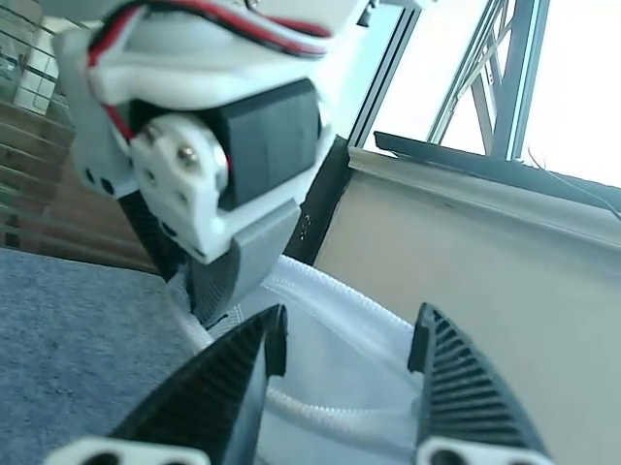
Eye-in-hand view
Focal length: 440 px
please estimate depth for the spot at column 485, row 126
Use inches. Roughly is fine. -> 29 inches
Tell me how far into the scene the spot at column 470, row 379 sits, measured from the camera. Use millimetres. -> 94 millimetres
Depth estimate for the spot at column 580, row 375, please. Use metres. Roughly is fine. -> 0.43 metres
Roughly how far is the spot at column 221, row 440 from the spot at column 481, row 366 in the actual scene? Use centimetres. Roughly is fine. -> 6 centimetres
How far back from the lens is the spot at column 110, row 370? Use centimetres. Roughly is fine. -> 35 centimetres
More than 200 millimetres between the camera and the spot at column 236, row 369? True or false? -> False
